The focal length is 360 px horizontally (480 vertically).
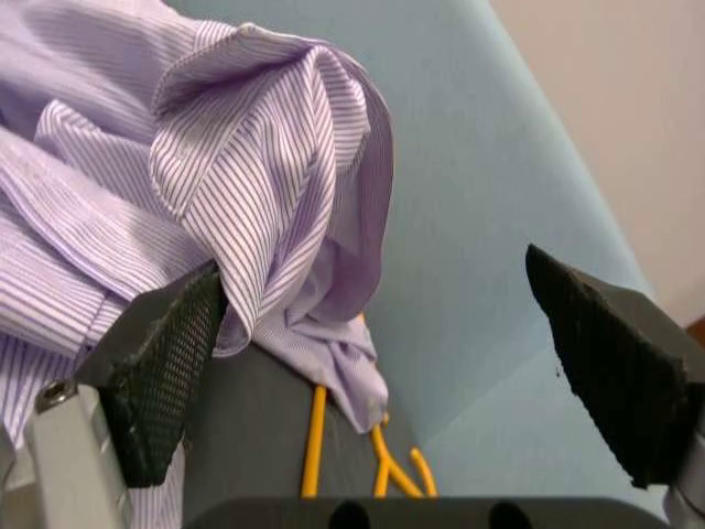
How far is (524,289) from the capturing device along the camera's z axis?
491 mm

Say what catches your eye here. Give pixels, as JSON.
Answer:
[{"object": "shirt", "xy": [220, 164]}]
